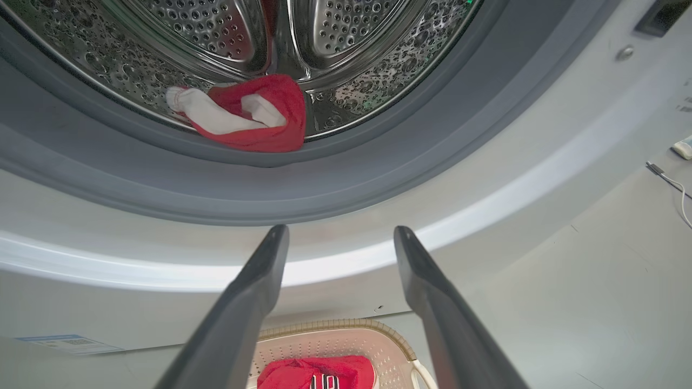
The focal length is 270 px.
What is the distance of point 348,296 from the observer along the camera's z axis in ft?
0.997

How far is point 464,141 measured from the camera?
0.158m

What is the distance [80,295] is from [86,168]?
12.3 cm

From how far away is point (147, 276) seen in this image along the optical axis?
0.200 meters

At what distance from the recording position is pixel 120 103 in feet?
0.552

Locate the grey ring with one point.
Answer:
[325,183]

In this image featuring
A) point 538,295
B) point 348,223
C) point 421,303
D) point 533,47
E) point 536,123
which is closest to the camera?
point 421,303

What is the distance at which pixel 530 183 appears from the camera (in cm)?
19.7

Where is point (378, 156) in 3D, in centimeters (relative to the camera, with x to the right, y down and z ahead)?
(2.2, -3.6, 18.3)

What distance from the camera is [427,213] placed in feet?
0.722

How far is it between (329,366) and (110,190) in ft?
1.011

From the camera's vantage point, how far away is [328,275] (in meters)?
0.247

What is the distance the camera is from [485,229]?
225 millimetres

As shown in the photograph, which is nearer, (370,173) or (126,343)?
(370,173)

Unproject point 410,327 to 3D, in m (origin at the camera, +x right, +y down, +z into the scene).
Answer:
(0.109, 0.202, 0.447)

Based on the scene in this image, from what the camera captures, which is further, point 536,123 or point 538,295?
point 538,295

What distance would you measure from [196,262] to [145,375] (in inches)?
11.14

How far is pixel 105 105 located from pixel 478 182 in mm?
257
